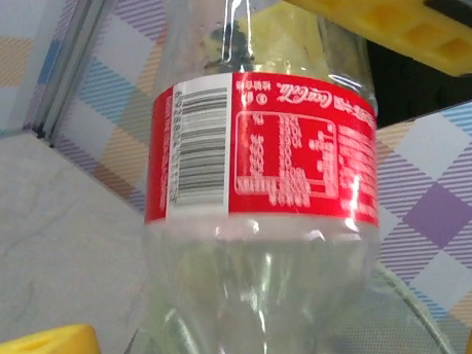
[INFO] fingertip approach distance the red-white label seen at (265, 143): 0.7 in
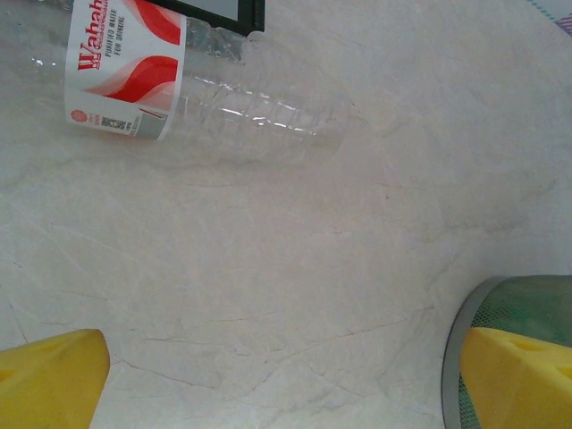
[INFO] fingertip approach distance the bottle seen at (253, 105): 5.4 in
